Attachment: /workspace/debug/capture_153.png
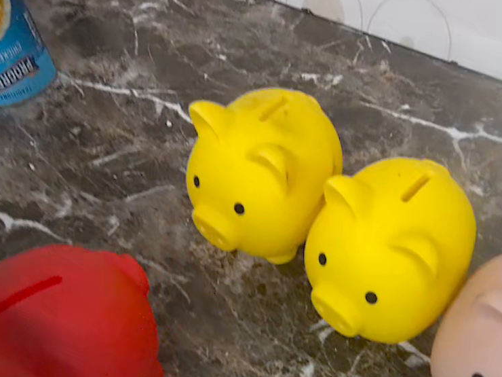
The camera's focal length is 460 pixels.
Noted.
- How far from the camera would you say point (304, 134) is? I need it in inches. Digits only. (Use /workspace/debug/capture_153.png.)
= 12.0
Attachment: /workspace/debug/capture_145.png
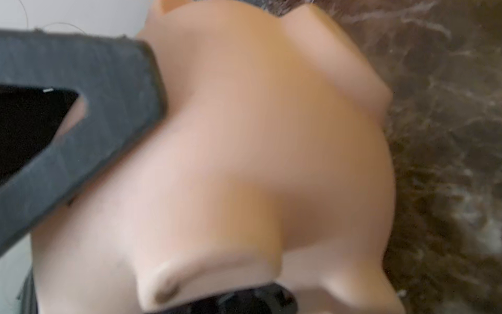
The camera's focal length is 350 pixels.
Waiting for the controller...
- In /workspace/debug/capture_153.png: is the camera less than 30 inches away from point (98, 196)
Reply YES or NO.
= YES
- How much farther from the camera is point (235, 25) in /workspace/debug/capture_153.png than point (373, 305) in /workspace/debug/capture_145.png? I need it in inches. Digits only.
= 18.6
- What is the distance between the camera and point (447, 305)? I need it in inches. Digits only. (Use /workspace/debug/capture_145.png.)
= 4.2
